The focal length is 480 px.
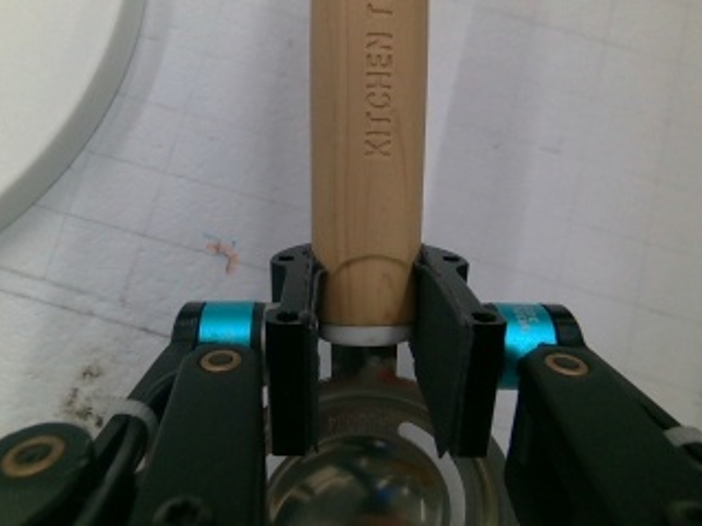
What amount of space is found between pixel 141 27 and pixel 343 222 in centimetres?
10.3

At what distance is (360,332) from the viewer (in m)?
0.10

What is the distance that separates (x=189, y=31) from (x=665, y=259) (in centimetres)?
16.0

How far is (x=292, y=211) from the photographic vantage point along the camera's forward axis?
0.455 ft

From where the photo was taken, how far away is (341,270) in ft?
0.31

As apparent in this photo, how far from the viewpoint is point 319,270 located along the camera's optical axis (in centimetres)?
9.4

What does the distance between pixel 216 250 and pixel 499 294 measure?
8.3 centimetres

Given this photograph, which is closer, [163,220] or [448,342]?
[448,342]

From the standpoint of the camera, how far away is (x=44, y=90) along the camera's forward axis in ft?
0.41

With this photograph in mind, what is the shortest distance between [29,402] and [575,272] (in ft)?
0.52

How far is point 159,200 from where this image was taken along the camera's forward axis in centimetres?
13.5

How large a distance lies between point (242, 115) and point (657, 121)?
0.13m

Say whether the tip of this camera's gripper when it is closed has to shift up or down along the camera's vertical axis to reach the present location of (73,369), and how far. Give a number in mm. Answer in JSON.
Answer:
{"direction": "down", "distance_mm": 22}

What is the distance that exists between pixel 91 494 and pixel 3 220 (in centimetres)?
10.9

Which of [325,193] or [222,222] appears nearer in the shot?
[325,193]

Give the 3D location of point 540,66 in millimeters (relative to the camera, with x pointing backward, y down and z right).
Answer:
(-152, -61, 59)

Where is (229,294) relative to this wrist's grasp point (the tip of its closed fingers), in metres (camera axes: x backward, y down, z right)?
(-0.020, 0.002, -0.036)

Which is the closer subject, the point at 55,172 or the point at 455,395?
the point at 455,395

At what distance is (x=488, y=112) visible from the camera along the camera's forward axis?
0.15m

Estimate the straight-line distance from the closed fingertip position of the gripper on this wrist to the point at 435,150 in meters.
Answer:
0.06

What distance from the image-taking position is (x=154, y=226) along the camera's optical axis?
0.440 feet

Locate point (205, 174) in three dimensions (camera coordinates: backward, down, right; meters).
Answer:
(-0.138, -0.026, -0.043)

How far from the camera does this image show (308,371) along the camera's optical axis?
0.07 m

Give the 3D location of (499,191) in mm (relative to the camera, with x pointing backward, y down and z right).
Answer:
(-145, -21, 44)

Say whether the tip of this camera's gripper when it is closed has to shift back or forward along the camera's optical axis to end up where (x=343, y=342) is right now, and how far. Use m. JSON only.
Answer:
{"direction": "back", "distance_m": 0.020}
